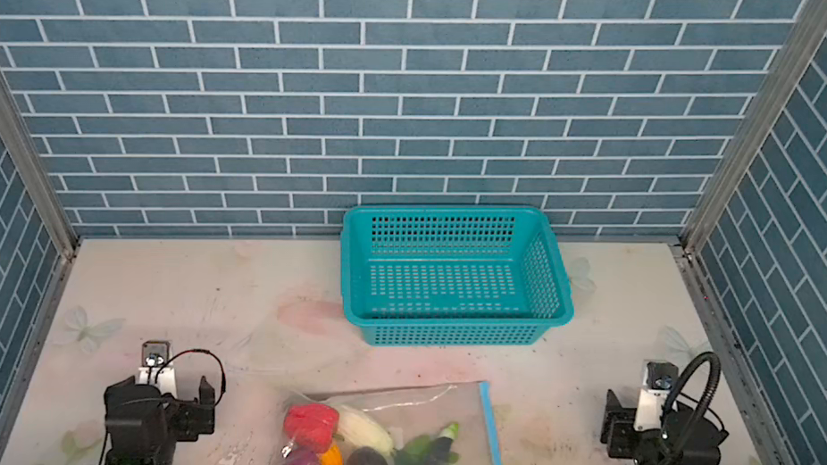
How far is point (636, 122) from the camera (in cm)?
107.9
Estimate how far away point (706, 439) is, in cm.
72.2
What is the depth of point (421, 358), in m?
1.067
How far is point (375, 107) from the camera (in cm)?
104.9
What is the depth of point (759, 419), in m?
1.049
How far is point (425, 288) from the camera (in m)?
1.165
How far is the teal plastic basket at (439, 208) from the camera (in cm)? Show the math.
Edges: (340, 214), (538, 203)
Physical span: about 34.3 cm
Apparent span = sqrt((538 - 340)^2 + (214 - 203)^2) = 198 px
Focal length: about 660 px
Distance from the camera = focal length * physical span / apparent span = 660 * 34.3 / 198 = 114.3 cm
